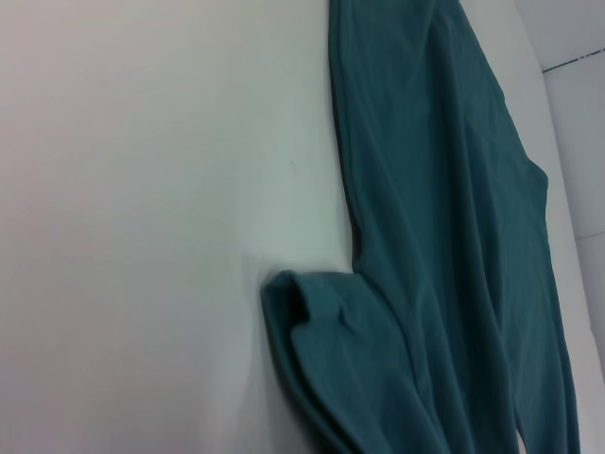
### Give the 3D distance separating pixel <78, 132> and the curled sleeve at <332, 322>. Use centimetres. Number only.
12.1

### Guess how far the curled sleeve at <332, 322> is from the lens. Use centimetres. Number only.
22.5

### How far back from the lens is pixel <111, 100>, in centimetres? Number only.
15.8

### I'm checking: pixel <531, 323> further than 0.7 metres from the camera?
nope

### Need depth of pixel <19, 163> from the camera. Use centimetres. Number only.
13.0

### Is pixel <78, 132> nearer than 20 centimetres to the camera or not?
yep

